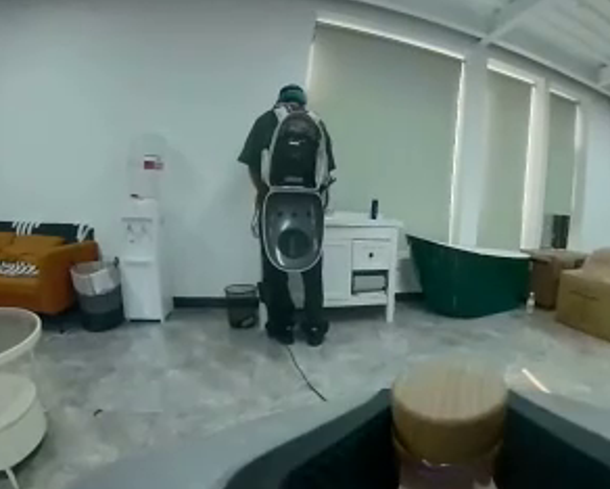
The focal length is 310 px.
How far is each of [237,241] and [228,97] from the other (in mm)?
1178

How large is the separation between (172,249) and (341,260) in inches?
56.08

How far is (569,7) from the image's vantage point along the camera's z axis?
172.9 centimetres

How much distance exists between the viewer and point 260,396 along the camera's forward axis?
155.7cm

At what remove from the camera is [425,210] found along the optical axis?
117.84 inches

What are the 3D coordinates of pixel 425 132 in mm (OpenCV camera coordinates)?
(1113, -1124, 2869)

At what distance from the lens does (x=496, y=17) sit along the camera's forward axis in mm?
2264

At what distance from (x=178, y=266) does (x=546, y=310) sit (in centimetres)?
330.3

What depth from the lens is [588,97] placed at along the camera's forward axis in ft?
8.96

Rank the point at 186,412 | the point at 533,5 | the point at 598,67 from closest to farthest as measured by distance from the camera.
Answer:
the point at 186,412 < the point at 533,5 < the point at 598,67

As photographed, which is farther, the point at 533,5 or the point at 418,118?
the point at 418,118

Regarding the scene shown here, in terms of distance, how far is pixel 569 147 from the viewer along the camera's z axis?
2.93 m

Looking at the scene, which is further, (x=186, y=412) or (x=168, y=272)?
(x=168, y=272)

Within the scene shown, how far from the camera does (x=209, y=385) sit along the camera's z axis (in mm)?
1659

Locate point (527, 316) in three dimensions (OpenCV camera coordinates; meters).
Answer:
(1.879, 0.675, 2.253)

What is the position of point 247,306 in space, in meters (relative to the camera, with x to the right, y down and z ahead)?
(-0.430, 0.446, 2.462)

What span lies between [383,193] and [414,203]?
0.34 metres

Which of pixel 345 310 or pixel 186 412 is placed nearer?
pixel 186 412

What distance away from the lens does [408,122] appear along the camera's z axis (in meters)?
2.84

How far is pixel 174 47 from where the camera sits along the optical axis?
2.56 meters

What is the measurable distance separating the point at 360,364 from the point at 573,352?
144.3cm

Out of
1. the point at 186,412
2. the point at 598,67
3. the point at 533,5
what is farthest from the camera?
the point at 598,67

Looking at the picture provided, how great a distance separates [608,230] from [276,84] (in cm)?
452.4
